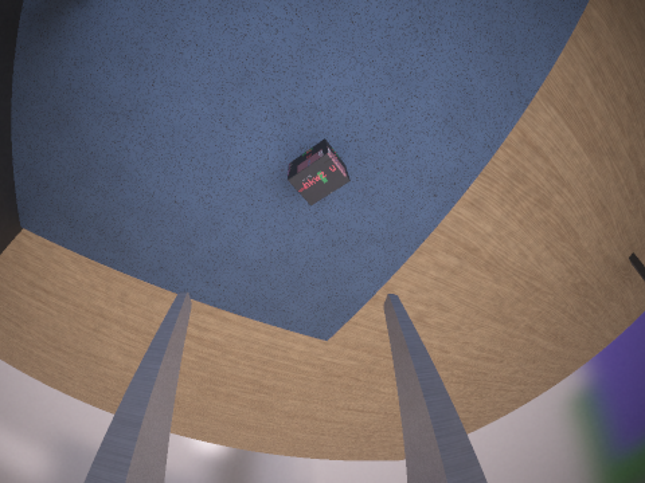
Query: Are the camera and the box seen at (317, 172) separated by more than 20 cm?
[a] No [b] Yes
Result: [b] Yes
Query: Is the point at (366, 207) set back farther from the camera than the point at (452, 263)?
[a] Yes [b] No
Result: [b] No
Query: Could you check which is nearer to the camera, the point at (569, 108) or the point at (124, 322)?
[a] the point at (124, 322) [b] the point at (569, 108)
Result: [b] the point at (569, 108)
